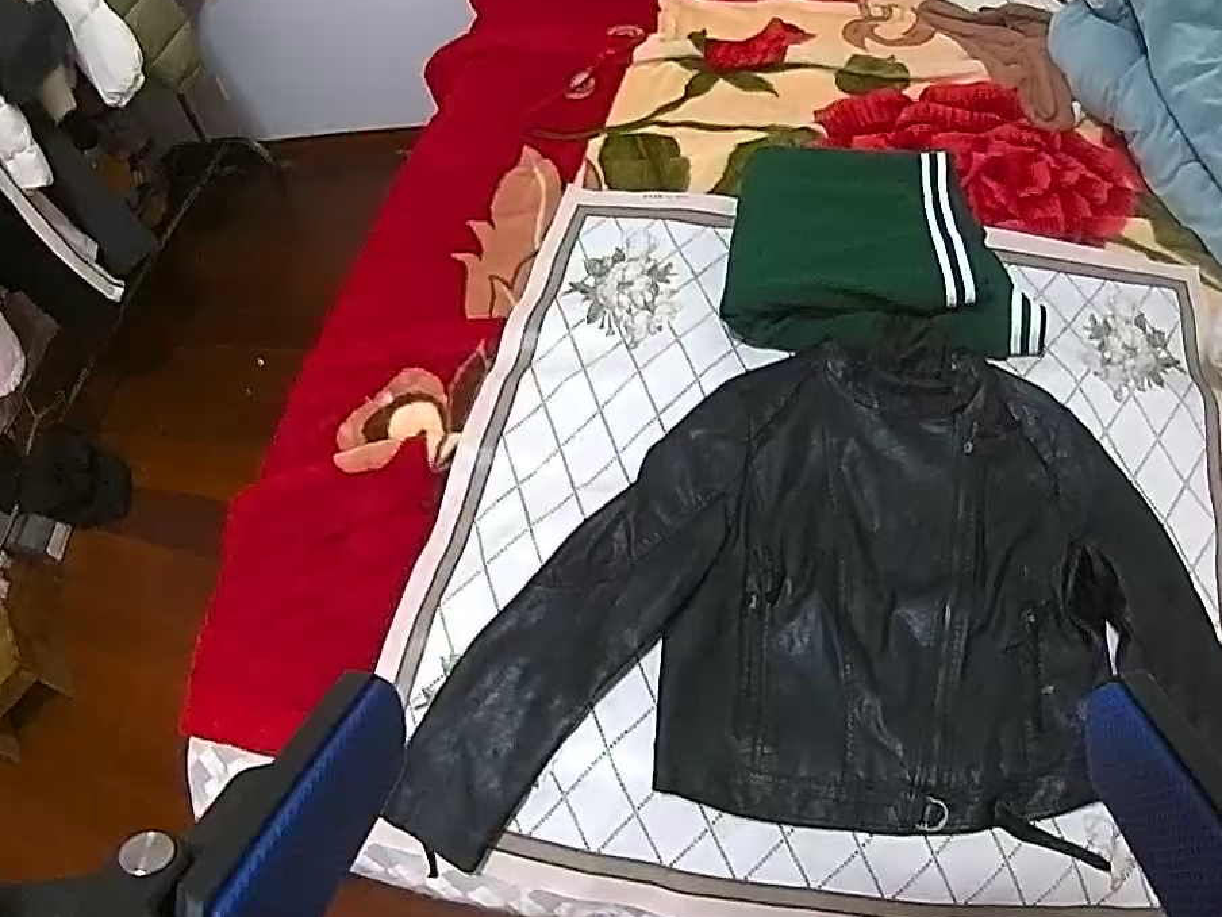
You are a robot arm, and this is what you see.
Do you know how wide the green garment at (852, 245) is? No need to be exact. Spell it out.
Two hundred ninety-one millimetres
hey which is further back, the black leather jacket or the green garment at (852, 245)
The green garment
